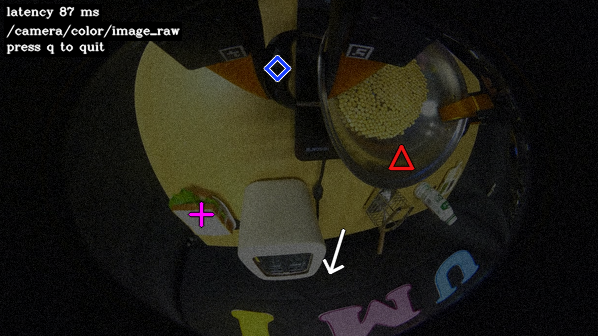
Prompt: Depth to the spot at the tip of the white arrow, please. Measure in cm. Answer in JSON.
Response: {"value_cm": 48}

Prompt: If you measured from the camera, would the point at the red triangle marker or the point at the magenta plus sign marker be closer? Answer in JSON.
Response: {"value": "point at the red triangle marker"}

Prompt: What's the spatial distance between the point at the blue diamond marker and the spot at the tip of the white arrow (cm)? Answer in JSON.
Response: {"value_cm": 68}

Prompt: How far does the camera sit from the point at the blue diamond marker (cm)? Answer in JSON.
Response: {"value_cm": 9}

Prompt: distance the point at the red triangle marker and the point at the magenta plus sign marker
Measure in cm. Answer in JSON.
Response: {"value_cm": 37}

